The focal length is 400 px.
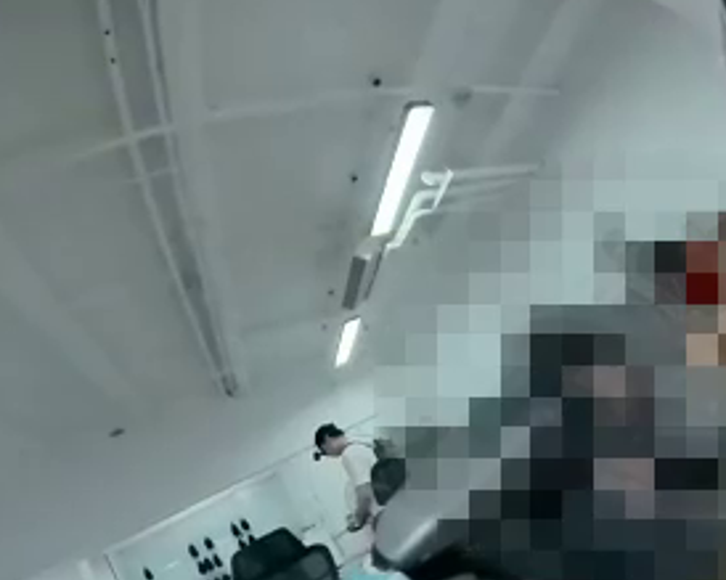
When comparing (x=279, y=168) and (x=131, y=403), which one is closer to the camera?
(x=279, y=168)

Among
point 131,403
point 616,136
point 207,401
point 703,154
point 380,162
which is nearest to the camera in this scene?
point 703,154

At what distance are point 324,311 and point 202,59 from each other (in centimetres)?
333.8

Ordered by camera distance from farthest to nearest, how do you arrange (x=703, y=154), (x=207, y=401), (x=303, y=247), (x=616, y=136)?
(x=207, y=401) → (x=303, y=247) → (x=616, y=136) → (x=703, y=154)

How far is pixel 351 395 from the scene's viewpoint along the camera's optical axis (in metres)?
5.84

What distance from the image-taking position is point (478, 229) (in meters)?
4.24

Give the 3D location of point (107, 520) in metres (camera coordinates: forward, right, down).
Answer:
(4.147, -3.432, 2.747)

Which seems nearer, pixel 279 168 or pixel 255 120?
pixel 255 120

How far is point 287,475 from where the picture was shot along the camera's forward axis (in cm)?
522.1

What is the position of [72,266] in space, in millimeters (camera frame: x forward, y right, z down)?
(2913, -2280, -301)

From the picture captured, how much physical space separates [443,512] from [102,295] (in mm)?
3914

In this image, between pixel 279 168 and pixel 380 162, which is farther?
pixel 380 162

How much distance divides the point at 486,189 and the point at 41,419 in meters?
5.36

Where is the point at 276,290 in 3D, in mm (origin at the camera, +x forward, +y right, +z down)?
(4382, -929, -16)

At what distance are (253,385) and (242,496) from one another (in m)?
1.64

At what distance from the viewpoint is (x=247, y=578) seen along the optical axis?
1391mm

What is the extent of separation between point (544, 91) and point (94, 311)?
427.4 cm

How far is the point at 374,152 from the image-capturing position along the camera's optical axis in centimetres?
345.1

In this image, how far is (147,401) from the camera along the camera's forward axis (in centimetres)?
484.5

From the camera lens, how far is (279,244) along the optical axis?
385.7 centimetres

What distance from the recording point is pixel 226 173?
298.1 centimetres

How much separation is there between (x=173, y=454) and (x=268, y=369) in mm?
1808

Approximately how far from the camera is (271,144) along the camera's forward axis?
297.4cm
